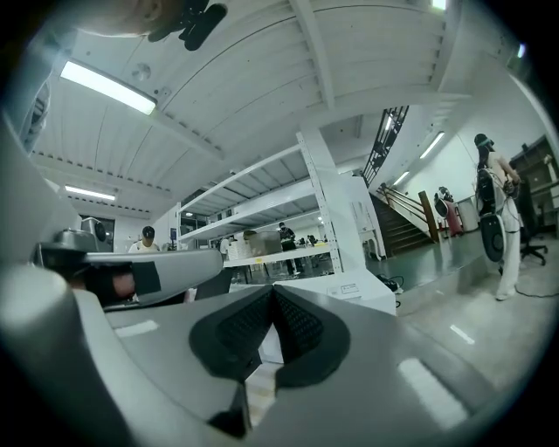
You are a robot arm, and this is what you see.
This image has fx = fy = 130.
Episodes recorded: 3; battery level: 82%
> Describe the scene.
A fisheye view shows a large indoor workspace with a white ceiling, strip lights and tall white shelving. A dark two-fingered gripper is in the foreground over a grey surface. Several people are around the room, and a staircase rises on the right.
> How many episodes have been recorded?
3 episodes have been recorded.
> please estimate depth for the point at [363, 293]
Measure in feet. Roughly is fine.
1
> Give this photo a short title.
Gripper's view of a busy workshop
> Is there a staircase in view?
Yes, on the right.
